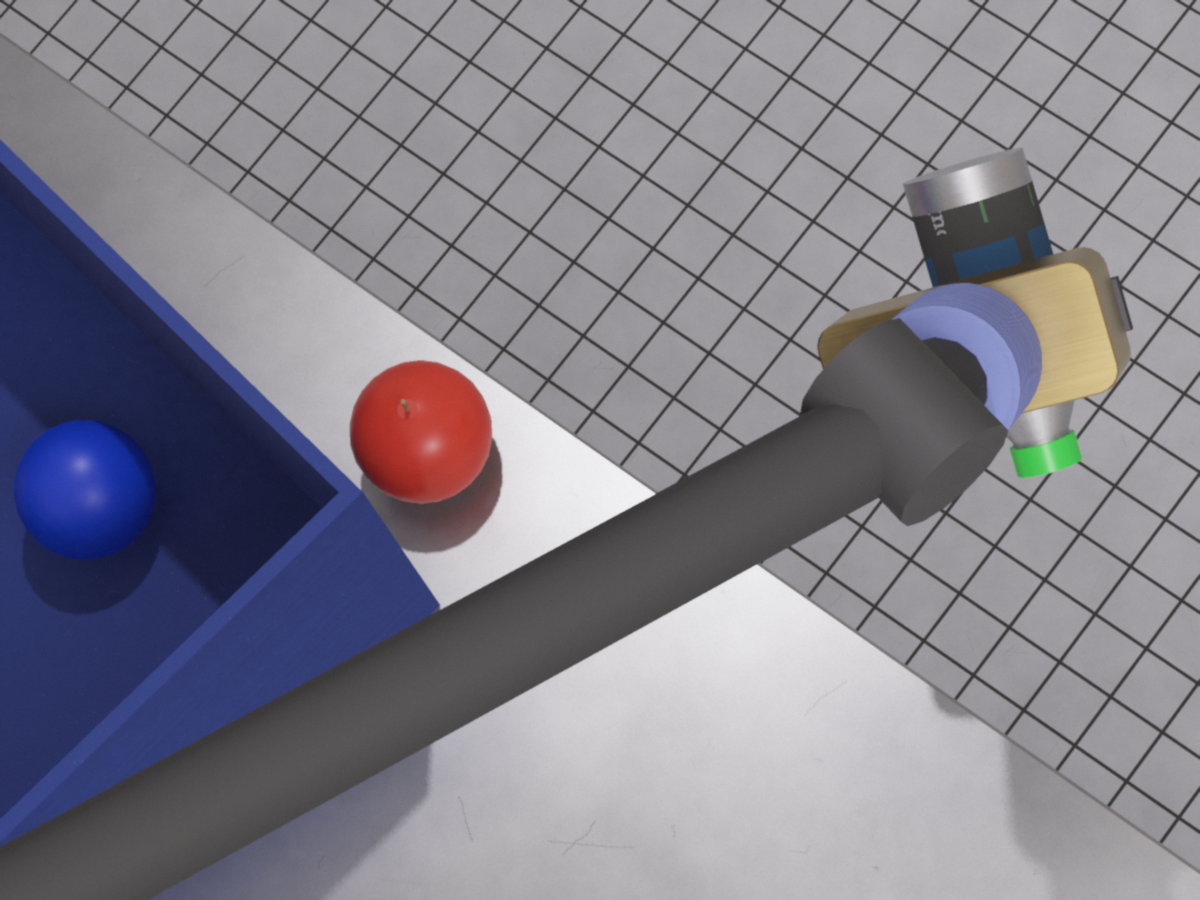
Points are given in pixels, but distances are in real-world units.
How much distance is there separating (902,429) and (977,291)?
0.148 meters

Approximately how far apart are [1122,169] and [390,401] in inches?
41.08

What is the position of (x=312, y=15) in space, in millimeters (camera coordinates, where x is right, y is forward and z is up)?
(-235, 2422, 355)

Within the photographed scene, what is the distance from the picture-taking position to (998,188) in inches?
50.84

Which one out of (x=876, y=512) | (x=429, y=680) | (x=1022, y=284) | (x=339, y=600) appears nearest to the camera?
(x=429, y=680)

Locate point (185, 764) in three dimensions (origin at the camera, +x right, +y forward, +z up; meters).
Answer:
(-0.142, 1.013, -0.108)

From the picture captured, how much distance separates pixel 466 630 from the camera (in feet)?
3.393

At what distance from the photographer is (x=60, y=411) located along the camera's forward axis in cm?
146.6

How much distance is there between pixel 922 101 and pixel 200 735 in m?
1.173

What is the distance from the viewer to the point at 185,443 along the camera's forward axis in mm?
1451

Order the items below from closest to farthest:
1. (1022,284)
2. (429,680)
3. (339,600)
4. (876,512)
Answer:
1. (429,680)
2. (1022,284)
3. (339,600)
4. (876,512)

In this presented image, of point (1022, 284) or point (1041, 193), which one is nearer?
point (1022, 284)

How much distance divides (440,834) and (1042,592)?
90.0cm

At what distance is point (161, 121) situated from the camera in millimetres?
2409

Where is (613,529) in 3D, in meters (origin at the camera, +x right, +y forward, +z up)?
(0.005, 1.055, -0.028)

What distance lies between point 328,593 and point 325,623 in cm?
2.6

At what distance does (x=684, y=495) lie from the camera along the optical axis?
106.1 cm

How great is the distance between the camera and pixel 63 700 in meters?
1.416

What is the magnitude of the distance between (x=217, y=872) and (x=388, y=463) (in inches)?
8.13

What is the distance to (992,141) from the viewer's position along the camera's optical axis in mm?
2298

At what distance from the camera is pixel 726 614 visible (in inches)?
54.56

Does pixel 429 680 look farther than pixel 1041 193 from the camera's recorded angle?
No

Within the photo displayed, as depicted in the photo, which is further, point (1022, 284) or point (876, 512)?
point (876, 512)
